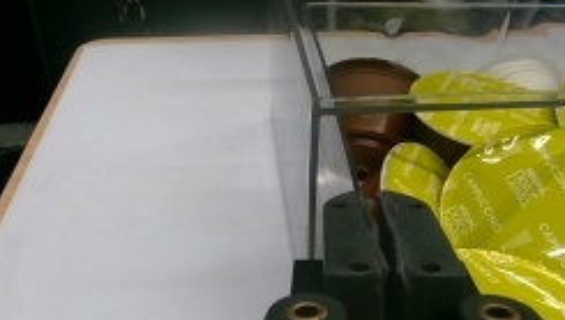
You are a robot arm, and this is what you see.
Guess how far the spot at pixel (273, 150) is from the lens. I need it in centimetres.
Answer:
The camera is 40.3 cm from the spot at pixel (273, 150).
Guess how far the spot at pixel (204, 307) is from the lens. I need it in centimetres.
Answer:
The camera is 26.7 cm from the spot at pixel (204, 307).
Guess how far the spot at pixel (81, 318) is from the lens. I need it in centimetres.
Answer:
The camera is 25.1 cm from the spot at pixel (81, 318).
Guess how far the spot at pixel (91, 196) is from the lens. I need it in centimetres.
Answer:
The camera is 33.1 cm from the spot at pixel (91, 196).
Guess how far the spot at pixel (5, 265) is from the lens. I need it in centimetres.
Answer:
The camera is 27.4 cm from the spot at pixel (5, 265).
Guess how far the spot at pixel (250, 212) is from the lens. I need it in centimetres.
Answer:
The camera is 34.0 cm from the spot at pixel (250, 212).
